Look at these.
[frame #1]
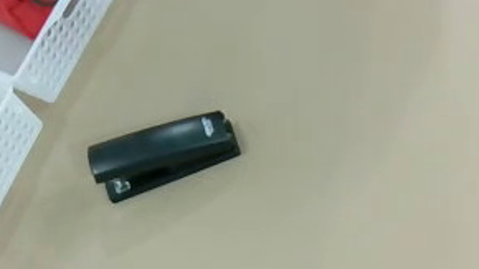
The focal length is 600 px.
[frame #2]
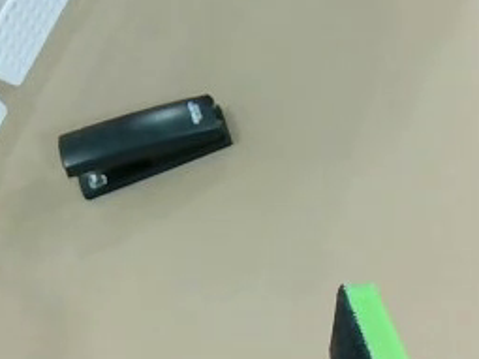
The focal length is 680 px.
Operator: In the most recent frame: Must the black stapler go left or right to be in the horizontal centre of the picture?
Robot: Right
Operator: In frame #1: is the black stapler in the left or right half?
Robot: Left
